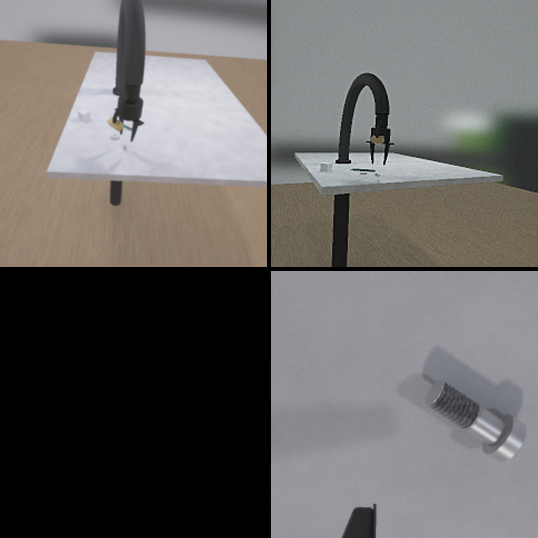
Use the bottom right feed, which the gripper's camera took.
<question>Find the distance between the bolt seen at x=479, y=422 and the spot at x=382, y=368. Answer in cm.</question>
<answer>about 3 centimetres</answer>
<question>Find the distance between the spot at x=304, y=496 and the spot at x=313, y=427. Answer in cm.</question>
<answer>about 2 centimetres</answer>
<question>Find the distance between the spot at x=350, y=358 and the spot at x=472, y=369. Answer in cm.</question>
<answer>about 3 centimetres</answer>
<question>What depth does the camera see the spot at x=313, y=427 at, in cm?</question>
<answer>about 17 centimetres</answer>
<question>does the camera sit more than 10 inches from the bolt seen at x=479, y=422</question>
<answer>no</answer>
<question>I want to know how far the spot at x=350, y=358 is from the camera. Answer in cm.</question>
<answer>about 16 centimetres</answer>
